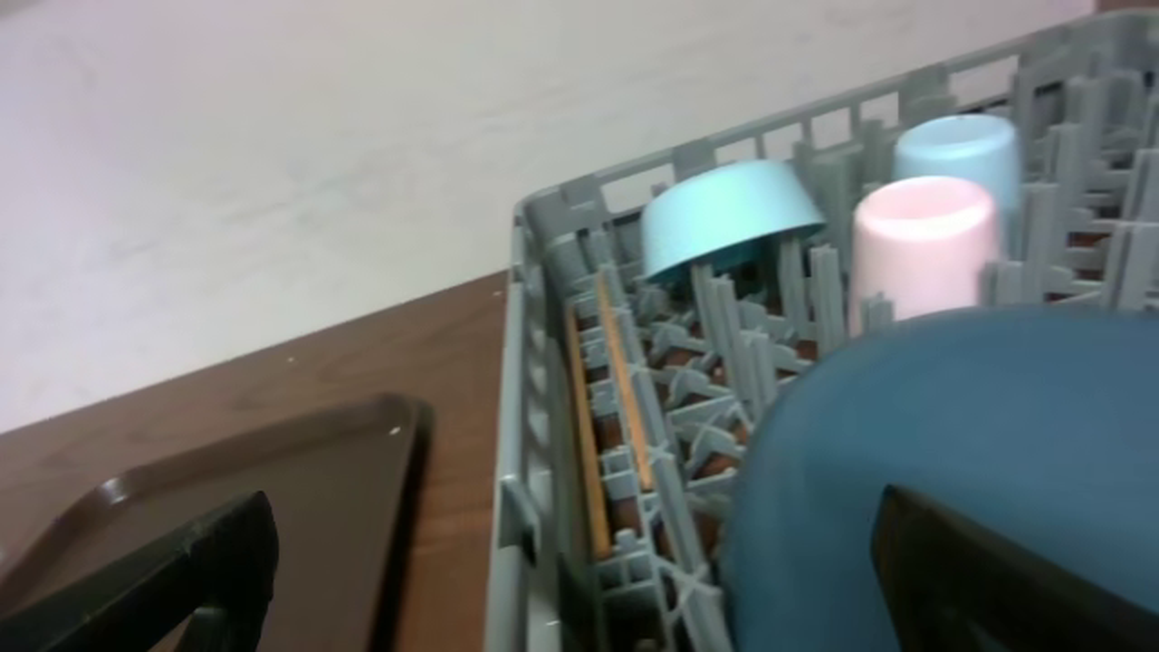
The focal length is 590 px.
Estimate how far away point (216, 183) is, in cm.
55.6
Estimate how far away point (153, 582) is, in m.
0.07
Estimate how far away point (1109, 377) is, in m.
0.16
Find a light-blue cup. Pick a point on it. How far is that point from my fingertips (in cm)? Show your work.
Where the fingertips would meet: at (572, 539), depth: about 9.5 cm
Light-blue cup: at (743, 201), depth: about 32.5 cm
Ahead = object depth - fingertip depth = 32.5 - 9.5 = 23.0 cm
Right of the fingertips: about 9.4 cm
Down from the fingertips: about -10.2 cm
Total distance = sqrt(ahead^2 + right^2 + down^2) = sqrt(23.0^2 + 9.4^2 + (-10.2)^2) = 26.9 cm
